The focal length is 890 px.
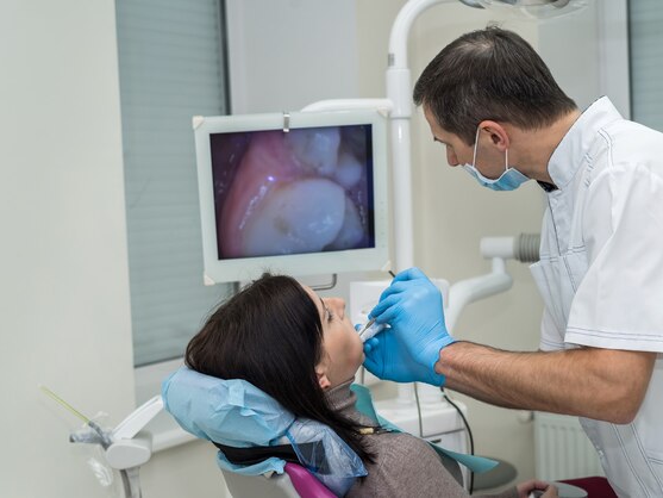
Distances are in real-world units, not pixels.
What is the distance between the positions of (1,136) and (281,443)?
1042 mm

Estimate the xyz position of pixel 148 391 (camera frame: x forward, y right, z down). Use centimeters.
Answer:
(266, -55, 43)

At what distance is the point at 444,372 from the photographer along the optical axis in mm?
1495

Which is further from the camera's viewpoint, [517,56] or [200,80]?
[200,80]

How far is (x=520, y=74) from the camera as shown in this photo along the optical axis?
148cm

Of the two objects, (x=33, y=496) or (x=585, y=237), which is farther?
(x=33, y=496)

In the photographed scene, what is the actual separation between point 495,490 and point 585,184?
1717 millimetres

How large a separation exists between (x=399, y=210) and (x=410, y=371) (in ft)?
2.22

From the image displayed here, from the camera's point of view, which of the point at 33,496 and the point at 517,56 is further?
the point at 33,496

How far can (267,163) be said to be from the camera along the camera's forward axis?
2.03 m

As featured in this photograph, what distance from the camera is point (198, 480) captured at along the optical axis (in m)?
2.57

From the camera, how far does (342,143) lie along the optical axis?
205 cm

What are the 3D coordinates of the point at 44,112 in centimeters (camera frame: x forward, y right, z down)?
(204, -66, -31)

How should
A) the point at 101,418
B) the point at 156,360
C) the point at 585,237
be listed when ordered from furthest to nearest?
the point at 156,360 > the point at 101,418 > the point at 585,237

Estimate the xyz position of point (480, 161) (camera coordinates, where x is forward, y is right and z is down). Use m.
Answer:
(1.60, 0.27, -0.16)

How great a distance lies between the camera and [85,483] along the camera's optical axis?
2.15 m

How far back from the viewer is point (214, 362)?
4.67 feet

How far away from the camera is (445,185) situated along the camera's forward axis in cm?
315

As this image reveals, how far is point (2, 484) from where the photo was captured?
1975mm

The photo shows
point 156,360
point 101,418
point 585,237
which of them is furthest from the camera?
point 156,360

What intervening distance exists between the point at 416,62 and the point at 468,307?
2.91 feet

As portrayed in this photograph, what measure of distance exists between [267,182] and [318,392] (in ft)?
2.27

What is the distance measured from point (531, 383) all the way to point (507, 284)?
1.13 meters
